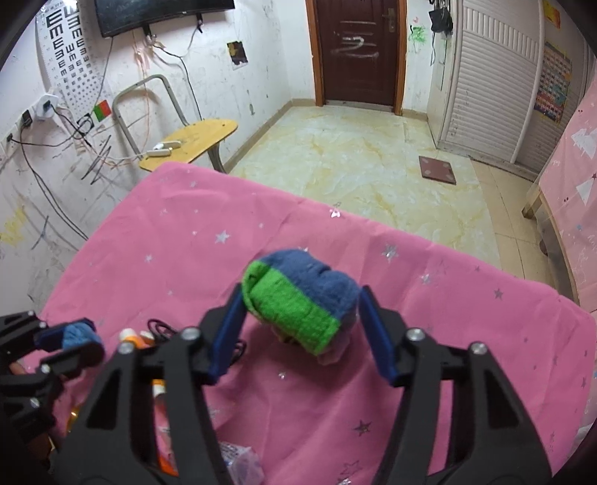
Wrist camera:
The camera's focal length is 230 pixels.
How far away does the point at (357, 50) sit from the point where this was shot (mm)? around 1618 mm
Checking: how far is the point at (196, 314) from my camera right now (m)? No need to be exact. around 0.14 m
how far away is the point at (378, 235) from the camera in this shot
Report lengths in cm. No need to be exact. around 16 cm
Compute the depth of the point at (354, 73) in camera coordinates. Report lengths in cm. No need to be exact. around 183 cm
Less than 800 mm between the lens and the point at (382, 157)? no
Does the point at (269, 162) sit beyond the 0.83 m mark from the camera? yes
